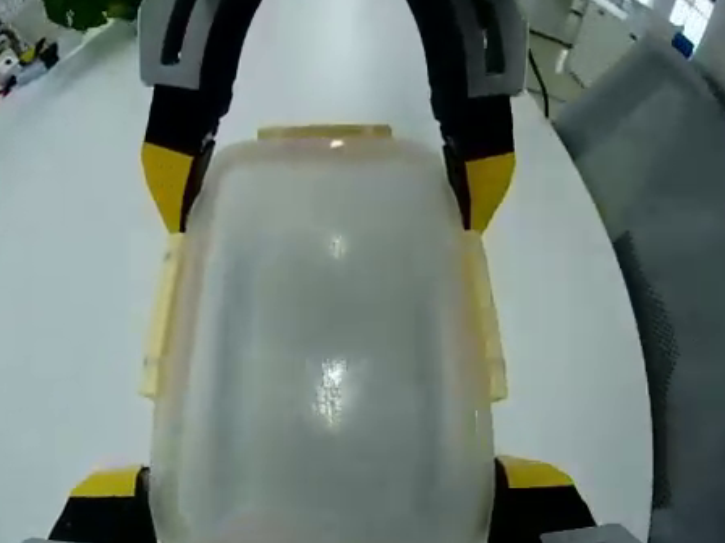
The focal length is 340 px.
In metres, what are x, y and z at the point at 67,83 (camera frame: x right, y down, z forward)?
(-0.480, -0.350, 0.354)

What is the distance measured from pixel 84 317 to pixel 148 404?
8.3cm

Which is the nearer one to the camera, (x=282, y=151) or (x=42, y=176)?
(x=282, y=151)

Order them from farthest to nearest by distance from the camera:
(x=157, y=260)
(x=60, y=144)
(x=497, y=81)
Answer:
(x=60, y=144) → (x=157, y=260) → (x=497, y=81)

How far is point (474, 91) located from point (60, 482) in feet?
0.96

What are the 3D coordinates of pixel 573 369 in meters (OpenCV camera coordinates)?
(0.136, 0.056, 0.181)

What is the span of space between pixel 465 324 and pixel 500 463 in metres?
0.05

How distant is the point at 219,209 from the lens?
0.14 metres

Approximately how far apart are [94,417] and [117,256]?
11.3 cm

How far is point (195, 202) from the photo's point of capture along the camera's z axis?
0.420ft

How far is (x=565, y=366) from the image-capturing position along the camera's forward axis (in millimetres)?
182

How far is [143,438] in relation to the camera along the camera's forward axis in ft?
0.47

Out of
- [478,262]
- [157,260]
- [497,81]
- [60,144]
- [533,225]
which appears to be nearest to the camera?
[497,81]

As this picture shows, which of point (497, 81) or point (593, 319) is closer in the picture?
point (497, 81)

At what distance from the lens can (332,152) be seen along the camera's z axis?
156 mm

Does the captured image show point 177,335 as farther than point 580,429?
No

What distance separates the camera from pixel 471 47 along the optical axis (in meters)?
0.09

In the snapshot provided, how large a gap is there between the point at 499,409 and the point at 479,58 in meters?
0.17

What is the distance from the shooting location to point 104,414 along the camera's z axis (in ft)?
0.48

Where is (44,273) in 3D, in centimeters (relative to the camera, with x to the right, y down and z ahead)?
(-25.0, -0.7, 18.5)

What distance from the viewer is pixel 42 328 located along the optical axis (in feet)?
0.54

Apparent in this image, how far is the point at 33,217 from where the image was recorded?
21.3 centimetres

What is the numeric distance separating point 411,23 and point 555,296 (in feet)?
1.43
